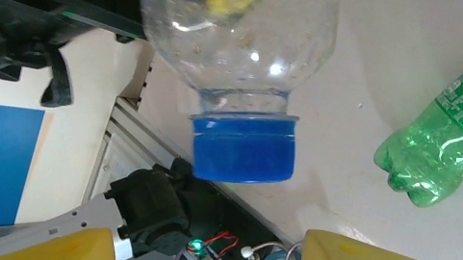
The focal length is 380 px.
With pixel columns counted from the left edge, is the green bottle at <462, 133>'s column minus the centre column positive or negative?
positive
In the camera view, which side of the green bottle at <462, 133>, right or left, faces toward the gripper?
left
